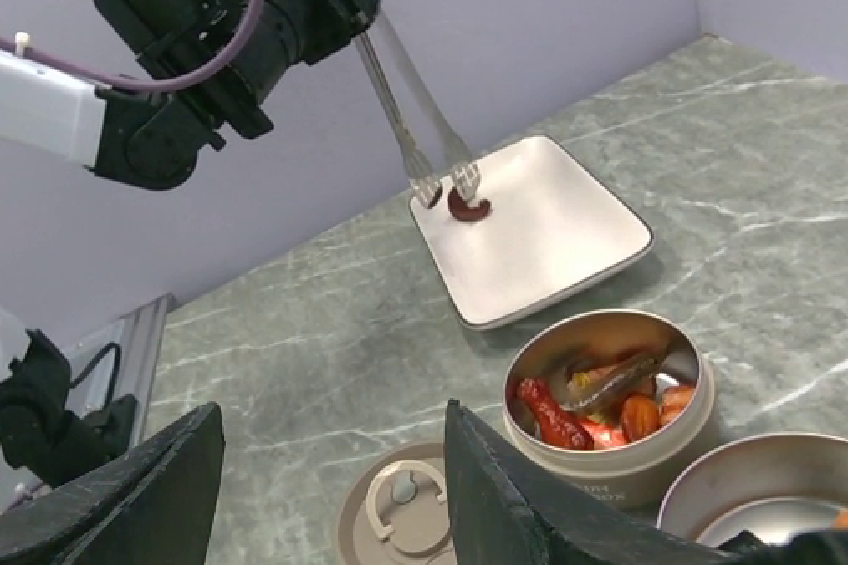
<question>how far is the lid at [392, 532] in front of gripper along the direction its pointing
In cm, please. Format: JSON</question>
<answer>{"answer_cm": 8.5}</answer>
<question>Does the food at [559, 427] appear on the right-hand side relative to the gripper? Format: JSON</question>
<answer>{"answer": true}</answer>
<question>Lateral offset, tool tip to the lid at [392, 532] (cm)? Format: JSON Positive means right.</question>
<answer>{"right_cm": 2.9}</answer>
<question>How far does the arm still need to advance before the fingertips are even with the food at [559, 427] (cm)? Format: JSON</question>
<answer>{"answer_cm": 12.3}</answer>
